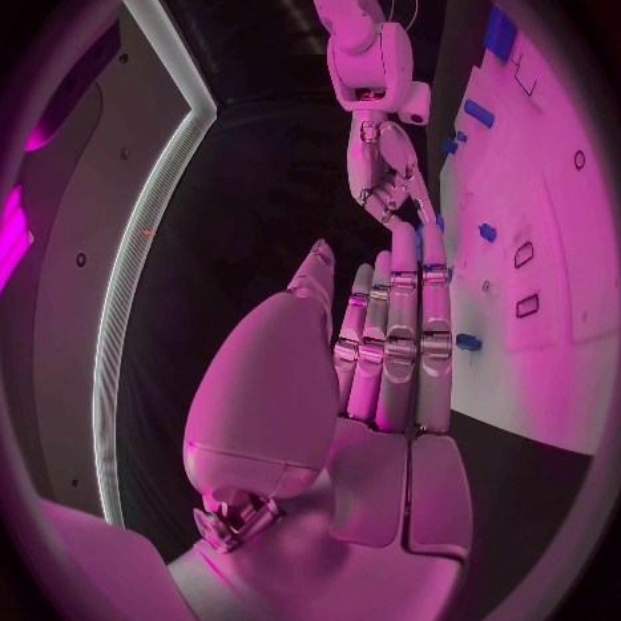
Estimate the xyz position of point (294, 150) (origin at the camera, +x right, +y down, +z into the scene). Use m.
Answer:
(-0.086, -0.679, 0.800)

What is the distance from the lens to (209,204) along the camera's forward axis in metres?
0.912

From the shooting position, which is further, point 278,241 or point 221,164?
point 221,164

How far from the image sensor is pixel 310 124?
813 mm

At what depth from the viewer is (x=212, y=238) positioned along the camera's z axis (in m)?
0.846

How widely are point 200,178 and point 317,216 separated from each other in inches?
39.43

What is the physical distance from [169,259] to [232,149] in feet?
2.415

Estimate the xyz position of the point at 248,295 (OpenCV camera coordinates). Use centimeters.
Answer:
(-26.2, -4.9, 72.0)

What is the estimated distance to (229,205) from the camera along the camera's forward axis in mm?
852

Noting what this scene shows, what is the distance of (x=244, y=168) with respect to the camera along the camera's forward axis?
882 millimetres

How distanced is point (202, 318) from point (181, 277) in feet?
1.034

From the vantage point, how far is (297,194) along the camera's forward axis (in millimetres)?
741

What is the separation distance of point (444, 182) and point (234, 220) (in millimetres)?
877

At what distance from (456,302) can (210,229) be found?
1068 mm

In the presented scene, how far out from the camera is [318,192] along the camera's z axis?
2.348ft

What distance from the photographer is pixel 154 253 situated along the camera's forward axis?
1039 millimetres

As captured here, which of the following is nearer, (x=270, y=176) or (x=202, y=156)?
(x=270, y=176)

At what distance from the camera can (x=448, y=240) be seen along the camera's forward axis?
24.8cm

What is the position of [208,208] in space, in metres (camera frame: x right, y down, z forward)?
(-0.621, -0.497, 0.908)

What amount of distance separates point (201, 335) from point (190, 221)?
2.100ft
